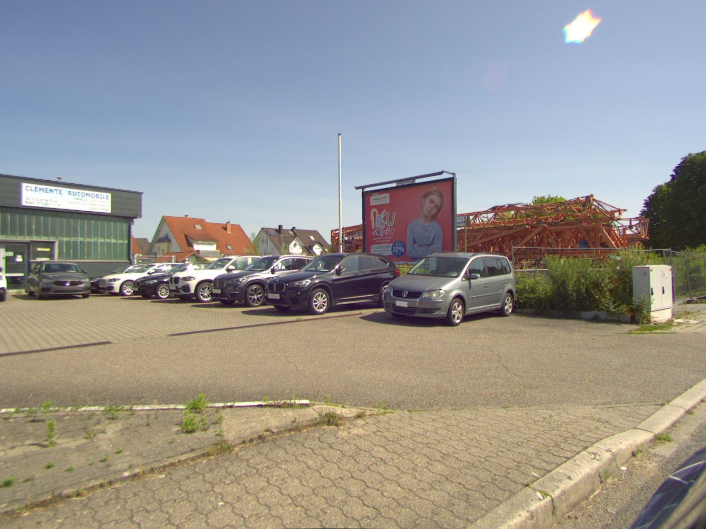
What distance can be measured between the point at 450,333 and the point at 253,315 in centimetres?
474

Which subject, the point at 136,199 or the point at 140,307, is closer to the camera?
the point at 140,307

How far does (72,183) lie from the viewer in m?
21.5

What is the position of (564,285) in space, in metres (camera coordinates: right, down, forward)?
(5.66, 0.56, 12.10)

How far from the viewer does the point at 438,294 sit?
9790 mm

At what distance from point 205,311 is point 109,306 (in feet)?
12.1

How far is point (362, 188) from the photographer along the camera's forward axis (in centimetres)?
1657

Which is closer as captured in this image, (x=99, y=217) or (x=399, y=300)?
(x=399, y=300)

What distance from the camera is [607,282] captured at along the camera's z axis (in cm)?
1177

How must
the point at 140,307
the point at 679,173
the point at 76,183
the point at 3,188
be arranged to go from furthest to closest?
the point at 679,173 > the point at 76,183 > the point at 3,188 > the point at 140,307

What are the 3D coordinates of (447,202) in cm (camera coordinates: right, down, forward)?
(307, -194, 1441)

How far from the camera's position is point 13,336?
757 cm

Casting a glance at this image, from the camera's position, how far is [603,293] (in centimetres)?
1184

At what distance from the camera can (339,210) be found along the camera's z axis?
1671cm

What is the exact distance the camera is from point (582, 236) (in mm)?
16248

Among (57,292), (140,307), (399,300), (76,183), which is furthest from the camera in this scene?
(76,183)

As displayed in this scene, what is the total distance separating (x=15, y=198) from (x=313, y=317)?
17976mm

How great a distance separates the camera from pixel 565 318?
11519 millimetres

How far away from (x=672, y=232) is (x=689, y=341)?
5885 cm

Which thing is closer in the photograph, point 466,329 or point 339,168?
point 466,329

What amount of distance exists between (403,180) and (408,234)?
1.85m

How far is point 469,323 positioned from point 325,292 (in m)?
3.65

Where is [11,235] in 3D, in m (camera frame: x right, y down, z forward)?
(-15.95, -1.30, 19.67)
